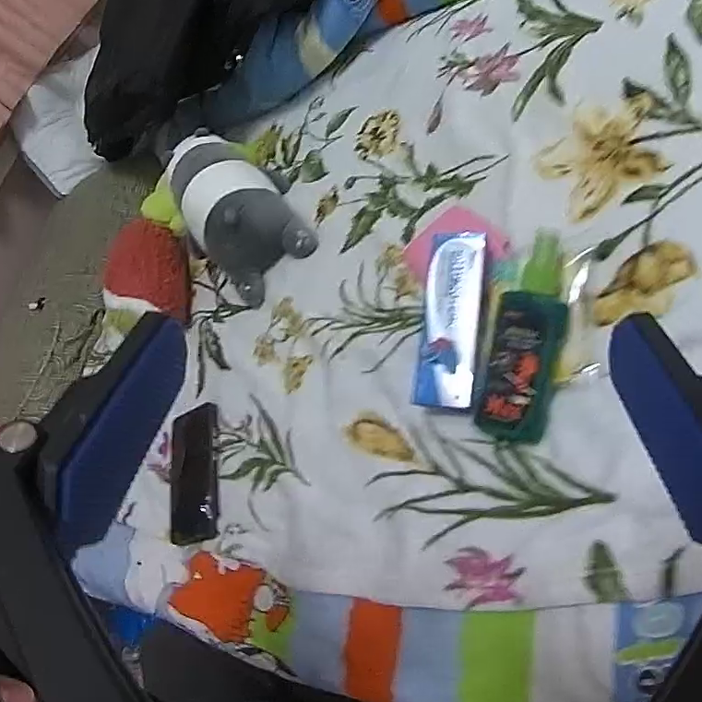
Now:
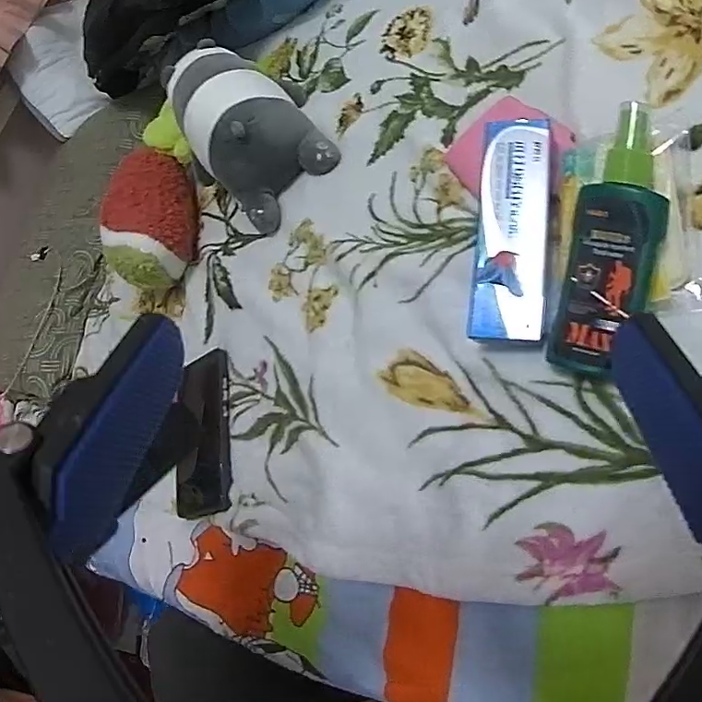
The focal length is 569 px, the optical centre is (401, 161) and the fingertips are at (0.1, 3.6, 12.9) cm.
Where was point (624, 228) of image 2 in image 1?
[534, 326]
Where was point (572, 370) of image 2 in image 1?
[493, 432]
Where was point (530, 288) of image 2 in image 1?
[462, 367]
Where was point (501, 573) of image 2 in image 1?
[433, 585]
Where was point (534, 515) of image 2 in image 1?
[460, 541]
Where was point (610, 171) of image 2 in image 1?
[525, 281]
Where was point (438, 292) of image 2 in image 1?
[393, 366]
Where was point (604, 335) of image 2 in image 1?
[514, 407]
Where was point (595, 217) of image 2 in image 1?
[512, 316]
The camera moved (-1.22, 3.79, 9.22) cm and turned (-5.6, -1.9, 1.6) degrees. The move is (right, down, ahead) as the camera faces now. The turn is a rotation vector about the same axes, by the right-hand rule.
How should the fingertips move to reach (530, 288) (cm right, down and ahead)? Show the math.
In image 1: (462, 367)
Lens distortion: small
Corrected for the turn = (462, 367) rotated by (5.6, 1.9, -1.6) degrees = (484, 305)
Shift in x = 484 - 530 = -46 px
Pixels from centre = 484 - 401 = 83 px
Depth = (focal length × move right - pixels from centre × move ahead) / shift = (569 × (-1.22) - 83 × 9.22) / (-46) = (-694.18 - 765.26) / (-46) = -1459.44 / (-46) = 31.7 cm
Right of the camera ≈ 7.5 cm
Down from the camera ≈ 7.3 cm
From the fingertips = (right, down, depth) - fingertips = (7.5, 7.3, 31.7) - (0.1, 3.6, 12.9) = (7.4, 3.7, 18.8) cm
Between the fingers? no
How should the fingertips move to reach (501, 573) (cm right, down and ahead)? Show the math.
In image 1: (433, 585)
Lens distortion: too large to triangulate
Depth ≈ 23.8 cm
Right of the camera ≈ 5.2 cm
Down from the camera ≈ 21.7 cm
From the fingertips = (right, down, depth) - fingertips = (5.2, 21.7, 23.8) - (0.1, 3.6, 12.9) = (5.1, 18.1, 10.9) cm
Between the fingers? no
